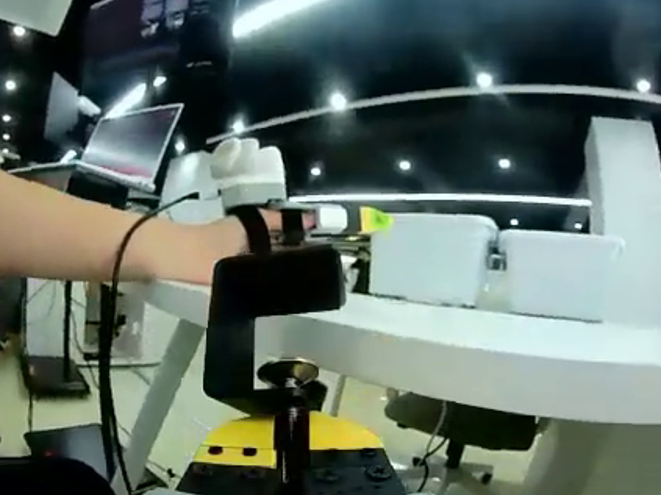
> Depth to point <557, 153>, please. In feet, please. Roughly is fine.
12 feet
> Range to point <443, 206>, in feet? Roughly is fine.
17 feet
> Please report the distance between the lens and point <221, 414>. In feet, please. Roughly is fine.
5 feet
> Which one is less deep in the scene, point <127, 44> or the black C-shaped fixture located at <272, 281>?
The black C-shaped fixture located at <272, 281>
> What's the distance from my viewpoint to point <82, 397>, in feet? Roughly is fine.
4 feet
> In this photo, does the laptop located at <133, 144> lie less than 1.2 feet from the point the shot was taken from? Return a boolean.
False
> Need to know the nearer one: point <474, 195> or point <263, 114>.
Point <263, 114>
